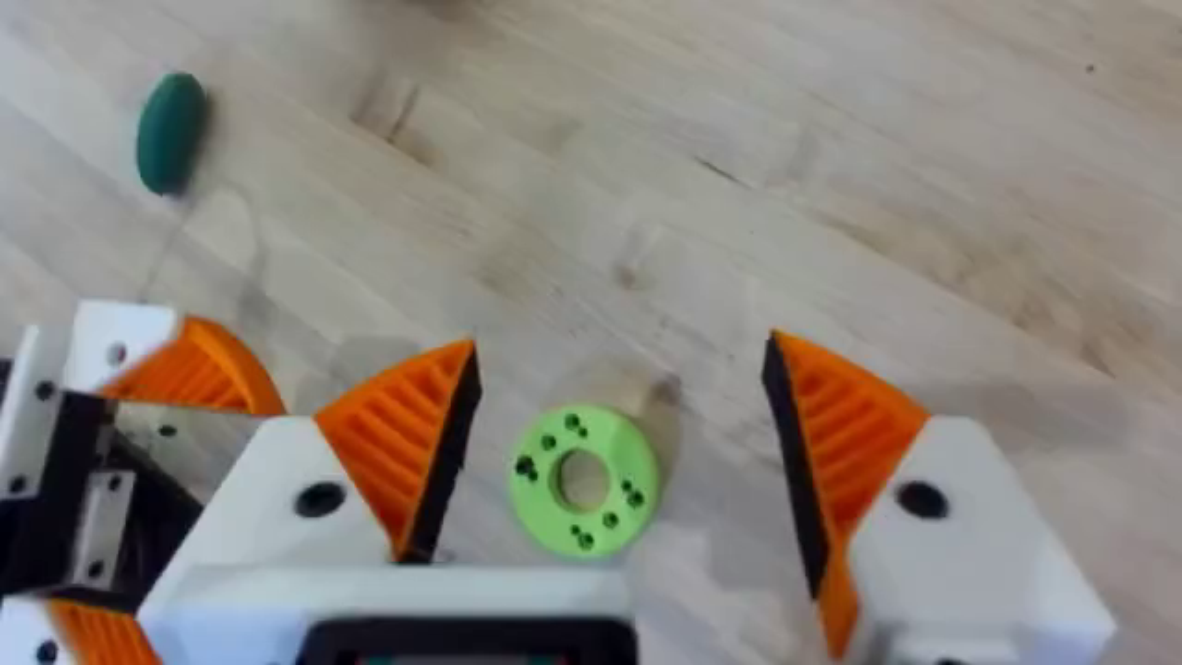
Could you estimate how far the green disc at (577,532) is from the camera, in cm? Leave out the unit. 38.9
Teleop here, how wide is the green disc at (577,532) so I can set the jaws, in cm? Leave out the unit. 8.7
